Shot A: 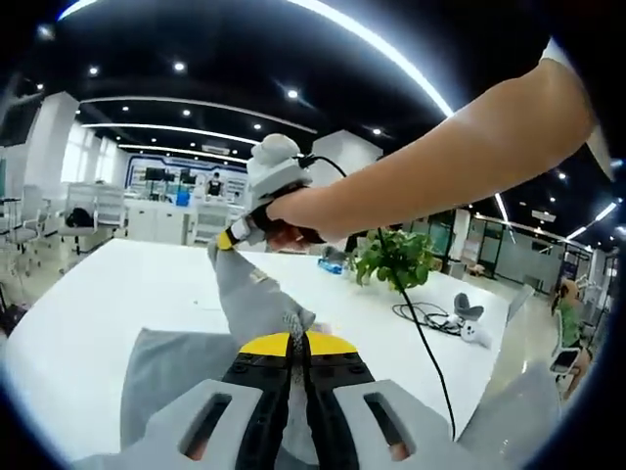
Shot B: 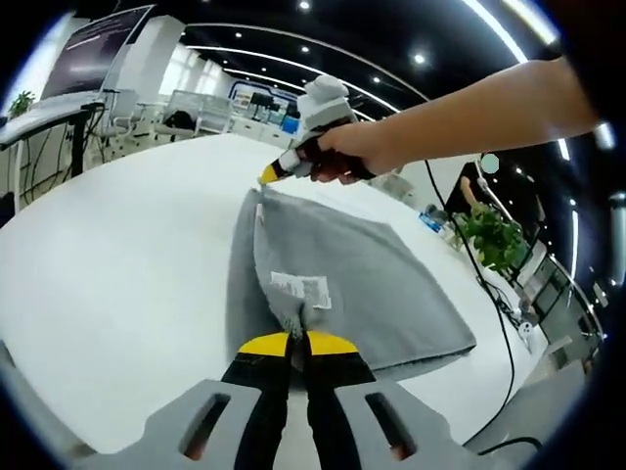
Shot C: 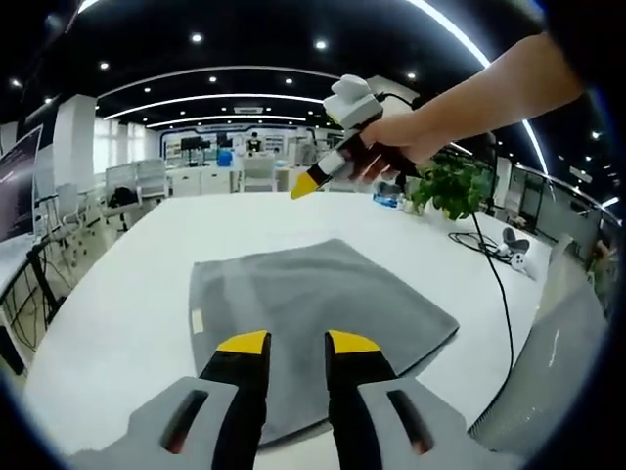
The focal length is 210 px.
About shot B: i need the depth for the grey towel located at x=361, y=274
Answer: 27.4 centimetres
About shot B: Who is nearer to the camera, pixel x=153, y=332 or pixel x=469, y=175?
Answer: pixel x=153, y=332
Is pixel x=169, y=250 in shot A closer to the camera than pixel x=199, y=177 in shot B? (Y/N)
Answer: N
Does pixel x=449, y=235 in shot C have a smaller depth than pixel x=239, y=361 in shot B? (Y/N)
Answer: N
